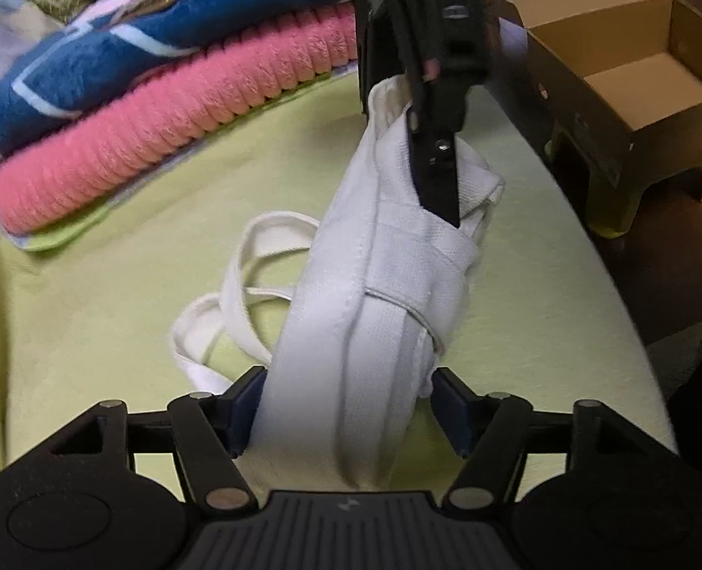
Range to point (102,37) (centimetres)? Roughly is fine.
~30 centimetres

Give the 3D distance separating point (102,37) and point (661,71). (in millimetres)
~813 millimetres

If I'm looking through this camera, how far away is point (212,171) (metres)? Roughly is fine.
~0.37 metres

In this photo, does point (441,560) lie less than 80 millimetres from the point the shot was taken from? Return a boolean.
true

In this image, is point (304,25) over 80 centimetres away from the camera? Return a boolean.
false

